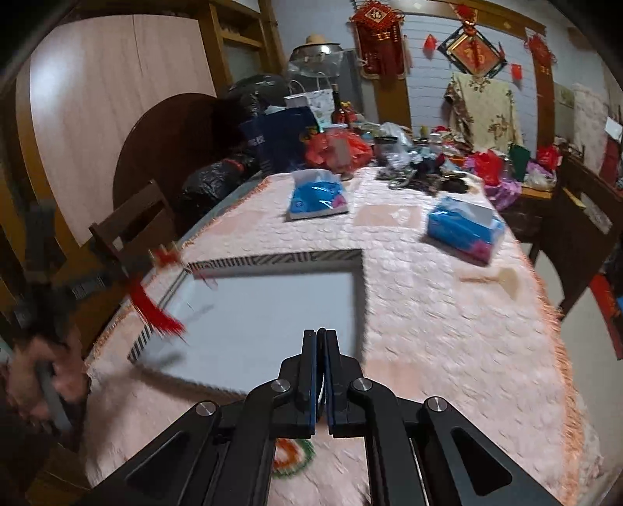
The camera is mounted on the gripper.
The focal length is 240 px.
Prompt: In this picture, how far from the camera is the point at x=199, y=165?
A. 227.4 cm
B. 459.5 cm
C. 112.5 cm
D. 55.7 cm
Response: C

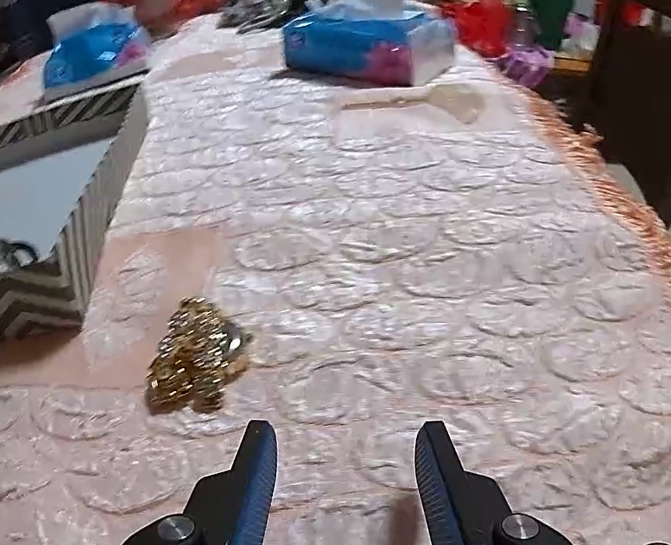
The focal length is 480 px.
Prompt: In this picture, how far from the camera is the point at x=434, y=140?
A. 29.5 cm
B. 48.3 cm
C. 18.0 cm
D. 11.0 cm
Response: A

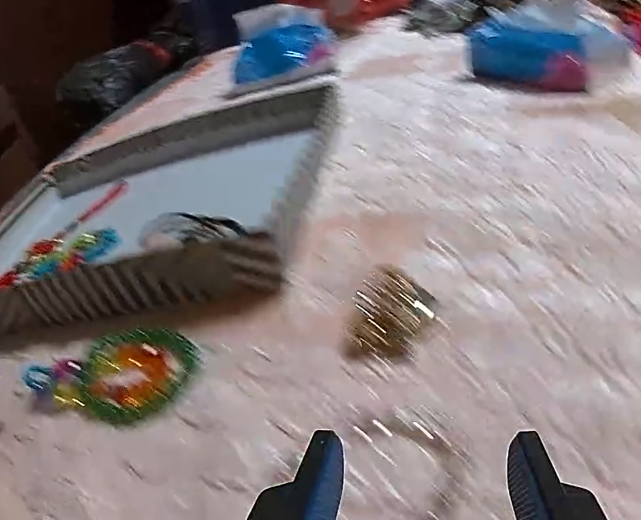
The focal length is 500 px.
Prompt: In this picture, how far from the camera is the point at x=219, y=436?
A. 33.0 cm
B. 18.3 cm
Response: B

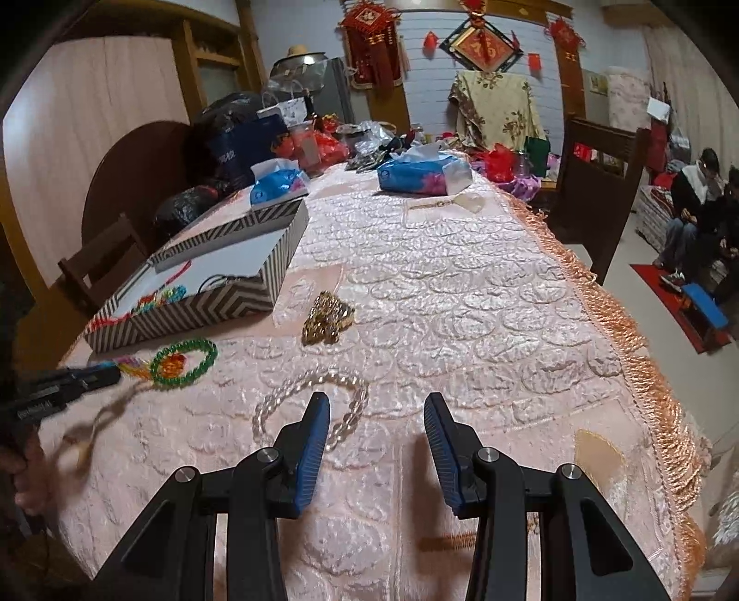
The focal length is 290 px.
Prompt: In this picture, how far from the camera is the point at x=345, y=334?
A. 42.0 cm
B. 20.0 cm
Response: B

